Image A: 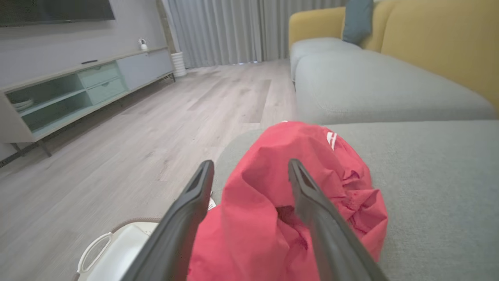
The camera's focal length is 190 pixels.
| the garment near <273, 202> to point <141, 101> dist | 246.9 centimetres |
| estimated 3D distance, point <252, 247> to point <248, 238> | 0.7 centimetres |
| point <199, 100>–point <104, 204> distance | 132.9 centimetres |
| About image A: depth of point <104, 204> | 84.9 centimetres |
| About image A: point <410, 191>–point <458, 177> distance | 8.2 centimetres |
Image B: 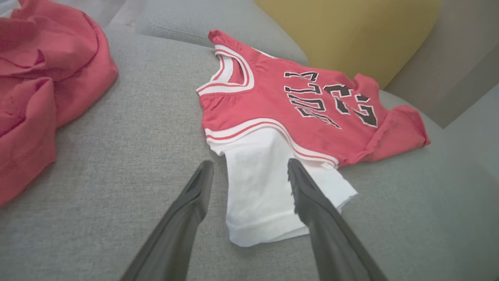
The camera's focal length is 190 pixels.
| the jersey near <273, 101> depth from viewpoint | 25.3 centimetres |
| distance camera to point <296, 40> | 79.8 centimetres |
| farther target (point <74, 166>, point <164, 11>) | point <164, 11> |
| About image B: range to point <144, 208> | 13.2 centimetres |
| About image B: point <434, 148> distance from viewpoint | 35.9 centimetres |
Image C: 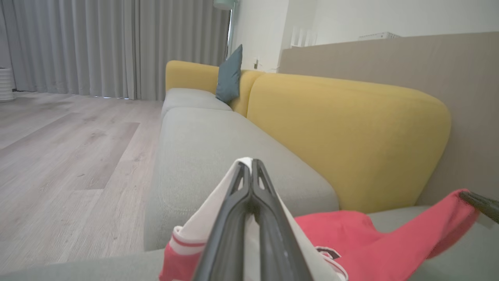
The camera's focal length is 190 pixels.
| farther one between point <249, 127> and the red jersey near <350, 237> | point <249, 127> |
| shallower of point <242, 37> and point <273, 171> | point <273, 171> |
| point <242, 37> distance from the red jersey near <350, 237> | 277.3 centimetres |
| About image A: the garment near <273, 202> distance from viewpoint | 19.4 centimetres |
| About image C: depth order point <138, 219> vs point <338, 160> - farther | point <138, 219> |
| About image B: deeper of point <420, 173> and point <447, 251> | point <420, 173> |
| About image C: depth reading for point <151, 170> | 116.1 centimetres |
